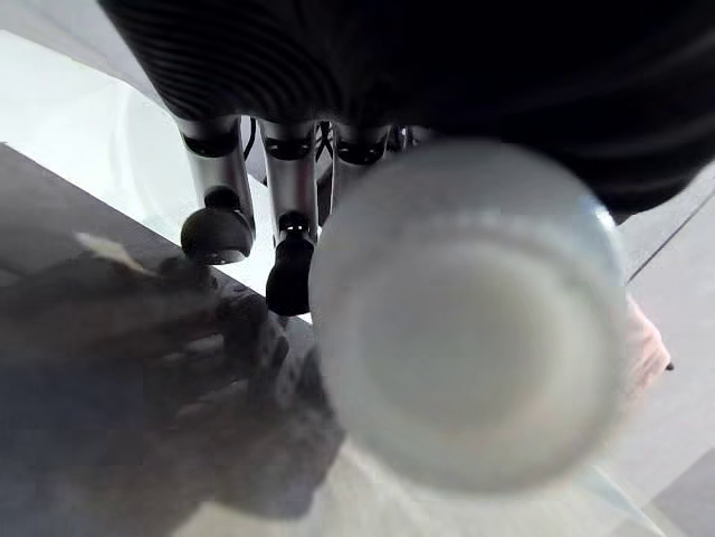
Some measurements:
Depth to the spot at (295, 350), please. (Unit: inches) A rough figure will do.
It's roughly 5 inches from the lens.
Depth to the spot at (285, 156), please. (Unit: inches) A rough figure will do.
It's roughly 4 inches from the lens.
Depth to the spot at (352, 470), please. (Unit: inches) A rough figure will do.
It's roughly 4 inches from the lens.
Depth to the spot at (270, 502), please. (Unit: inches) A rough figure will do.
It's roughly 3 inches from the lens.
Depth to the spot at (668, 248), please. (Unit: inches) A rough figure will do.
It's roughly 28 inches from the lens.
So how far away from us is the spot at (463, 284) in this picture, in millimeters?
Estimated at 63 millimeters.
